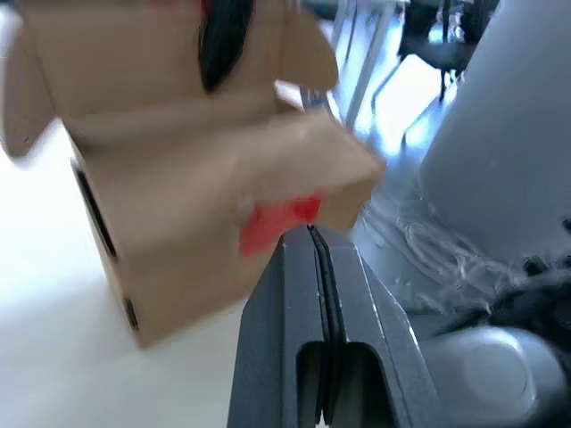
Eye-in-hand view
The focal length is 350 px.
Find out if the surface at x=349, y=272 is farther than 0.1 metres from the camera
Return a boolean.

false

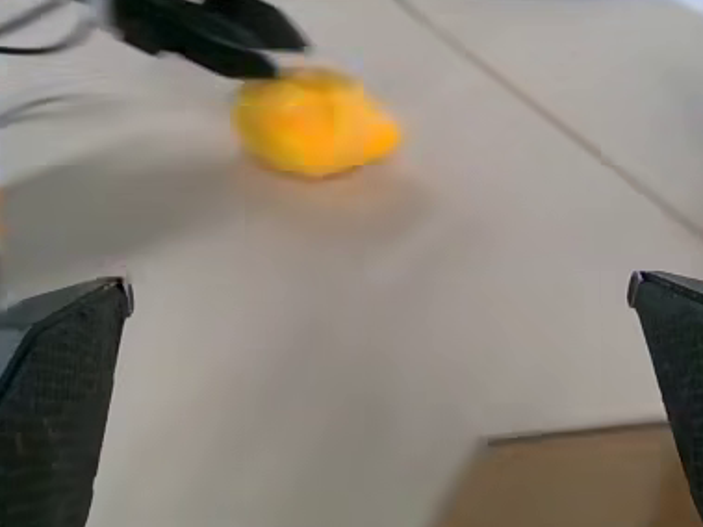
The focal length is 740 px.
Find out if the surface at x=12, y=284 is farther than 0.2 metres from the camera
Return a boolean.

true

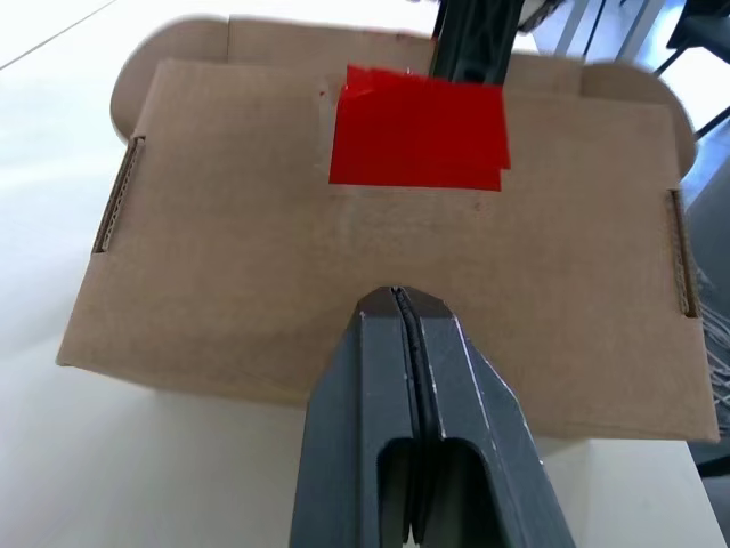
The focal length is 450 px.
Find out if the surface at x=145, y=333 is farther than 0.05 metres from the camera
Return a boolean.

true

